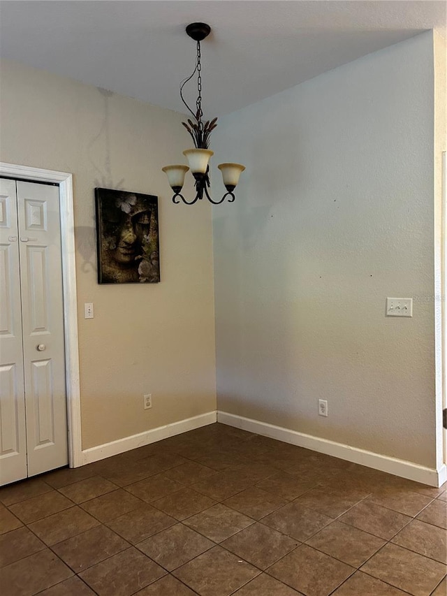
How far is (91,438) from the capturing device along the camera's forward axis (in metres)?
3.07

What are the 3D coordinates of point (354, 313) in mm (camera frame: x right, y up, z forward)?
(874, -103, 2902)

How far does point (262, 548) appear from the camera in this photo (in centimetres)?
203

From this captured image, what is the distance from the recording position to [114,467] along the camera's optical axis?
2973 millimetres

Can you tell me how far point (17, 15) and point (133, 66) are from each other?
746mm

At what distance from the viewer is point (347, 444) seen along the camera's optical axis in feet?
9.78

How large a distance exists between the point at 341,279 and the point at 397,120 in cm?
103

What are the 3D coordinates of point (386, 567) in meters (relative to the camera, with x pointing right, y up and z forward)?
(0.70, -1.16, 1.88)

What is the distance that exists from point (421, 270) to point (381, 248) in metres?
0.29

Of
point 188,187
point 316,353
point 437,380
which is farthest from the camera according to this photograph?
point 188,187

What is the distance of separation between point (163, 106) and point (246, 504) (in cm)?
293

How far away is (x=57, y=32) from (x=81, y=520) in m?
2.64

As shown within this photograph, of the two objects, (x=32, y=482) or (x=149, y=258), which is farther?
(x=149, y=258)

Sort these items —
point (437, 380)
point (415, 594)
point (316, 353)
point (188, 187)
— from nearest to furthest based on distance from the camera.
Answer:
point (415, 594) < point (437, 380) < point (316, 353) < point (188, 187)

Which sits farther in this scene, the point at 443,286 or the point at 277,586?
the point at 443,286

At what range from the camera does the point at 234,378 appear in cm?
374

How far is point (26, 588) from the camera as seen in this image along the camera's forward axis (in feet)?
5.90

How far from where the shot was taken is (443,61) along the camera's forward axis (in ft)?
8.43

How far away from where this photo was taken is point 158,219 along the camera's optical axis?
346 centimetres

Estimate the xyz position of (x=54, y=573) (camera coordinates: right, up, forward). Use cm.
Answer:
(-73, -119, 188)

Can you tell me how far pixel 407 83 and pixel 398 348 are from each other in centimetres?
159

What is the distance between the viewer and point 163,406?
3.50 meters

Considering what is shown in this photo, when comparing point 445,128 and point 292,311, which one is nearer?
point 445,128
